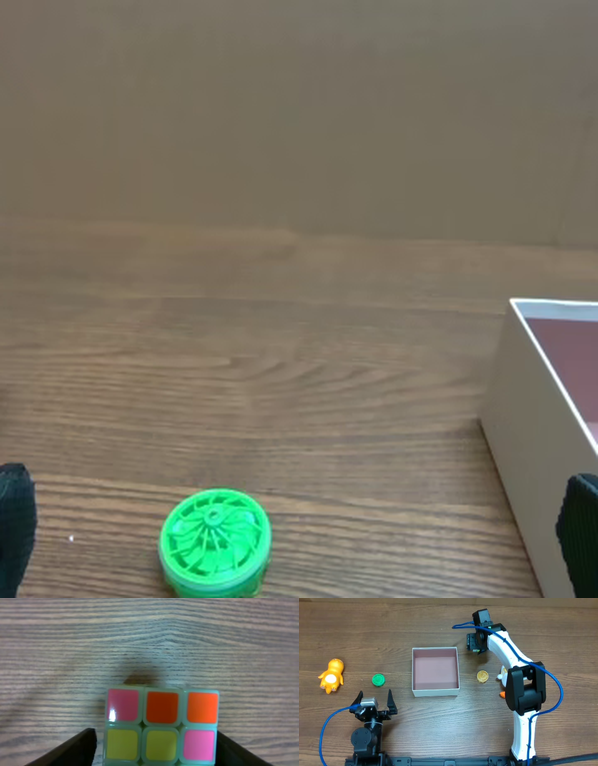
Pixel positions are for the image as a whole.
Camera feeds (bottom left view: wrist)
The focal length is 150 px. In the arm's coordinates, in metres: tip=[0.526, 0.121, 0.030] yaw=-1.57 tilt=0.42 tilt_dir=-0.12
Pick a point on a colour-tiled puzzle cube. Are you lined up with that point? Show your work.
Colour-tiled puzzle cube: pixel (162, 724)
Going straight down, the gripper lands at: (147, 736)
Gap right in the picture ≈ 0.006 m
Gap up in the picture ≈ 0.015 m
Picture right, in the arm's axes = (cos(yaw), sin(yaw)) = (cos(-1.57), sin(-1.57)) = (0.001, -1.000)
Picture up, in the arm's axes = (-sin(yaw), cos(yaw)) = (1.000, 0.001)
Move = gap right * picture right + gap up * picture up = 0.006 * (0.001, -1.000) + 0.015 * (1.000, 0.001) = (0.015, -0.006) m
New position = tip + move = (0.526, 0.121) + (0.015, -0.006) = (0.541, 0.115) m
Length of the move = sqrt(0.015^2 + (-0.006)^2) = 0.016 m
Lined up (within 0.02 m)? 0.016 < 0.02, so yes
